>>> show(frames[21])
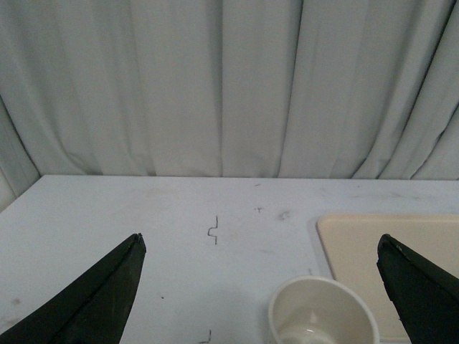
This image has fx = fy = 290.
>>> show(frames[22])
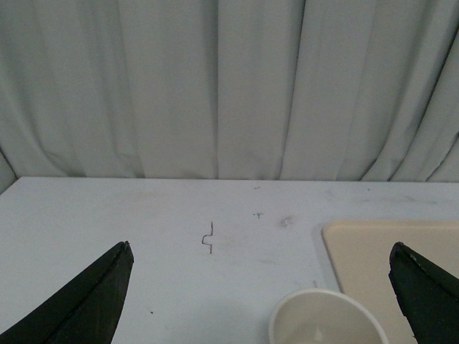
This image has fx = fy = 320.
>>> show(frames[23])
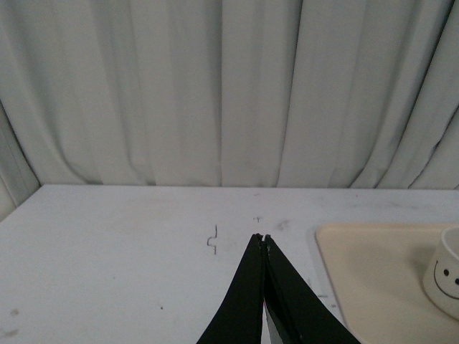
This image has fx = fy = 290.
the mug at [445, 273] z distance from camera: 34.7 cm.
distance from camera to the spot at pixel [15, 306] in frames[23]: 37.4 cm.
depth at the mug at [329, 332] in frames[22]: 31.8 cm.
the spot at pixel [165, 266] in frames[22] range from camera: 43.2 cm.
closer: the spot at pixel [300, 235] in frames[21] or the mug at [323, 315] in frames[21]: The mug at [323, 315] in frames[21].
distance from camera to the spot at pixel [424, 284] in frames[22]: 8.3 cm.
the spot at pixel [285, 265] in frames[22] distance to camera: 43.6 cm.
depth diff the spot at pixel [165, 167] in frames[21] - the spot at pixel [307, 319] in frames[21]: 27.4 cm.
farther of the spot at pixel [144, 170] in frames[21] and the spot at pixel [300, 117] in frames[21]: The spot at pixel [144, 170] in frames[21].
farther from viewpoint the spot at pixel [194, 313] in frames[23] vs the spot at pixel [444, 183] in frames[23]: The spot at pixel [444, 183] in frames[23].
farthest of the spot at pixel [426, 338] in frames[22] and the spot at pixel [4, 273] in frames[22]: The spot at pixel [4, 273] in frames[22].
